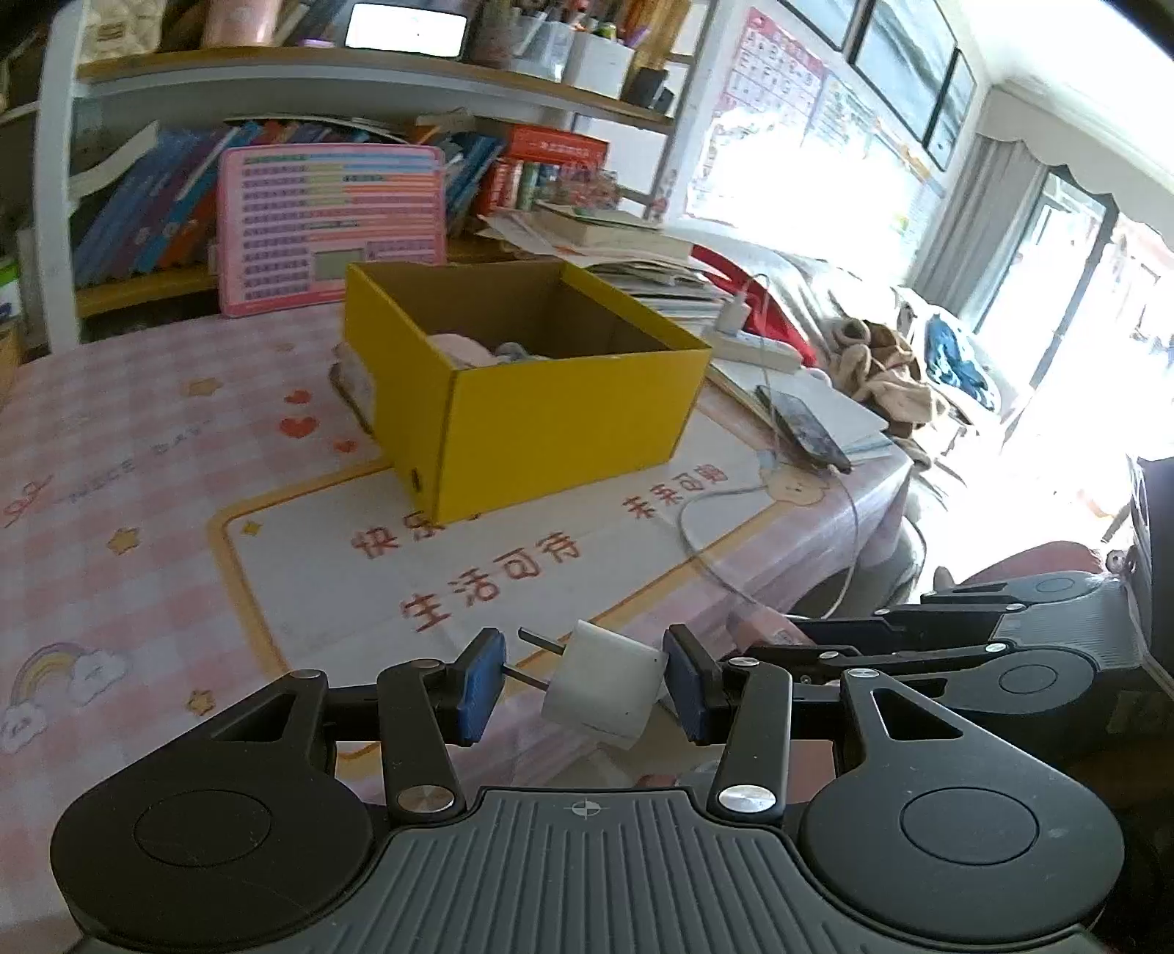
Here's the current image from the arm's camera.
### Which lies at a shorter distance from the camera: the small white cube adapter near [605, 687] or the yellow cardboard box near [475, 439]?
The small white cube adapter is closest.

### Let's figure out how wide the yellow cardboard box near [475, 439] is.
Maybe 0.272 m.

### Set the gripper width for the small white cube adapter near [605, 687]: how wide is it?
About 0.026 m across.

